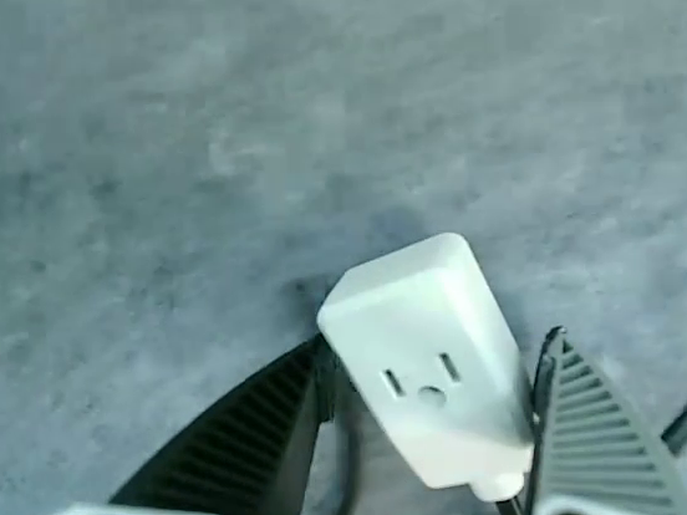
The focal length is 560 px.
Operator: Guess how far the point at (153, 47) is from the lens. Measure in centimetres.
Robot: About 11.1 cm from the camera.
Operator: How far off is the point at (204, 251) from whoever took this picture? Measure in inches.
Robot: 4.8 in from the camera.
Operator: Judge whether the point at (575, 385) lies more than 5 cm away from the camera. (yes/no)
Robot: Yes
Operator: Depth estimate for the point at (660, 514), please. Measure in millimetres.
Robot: Depth: 76 mm.
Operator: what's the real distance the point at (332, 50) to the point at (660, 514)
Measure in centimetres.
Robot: About 9.2 cm, straight-line.
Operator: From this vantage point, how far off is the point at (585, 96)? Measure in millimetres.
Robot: I'd estimate 103 mm.
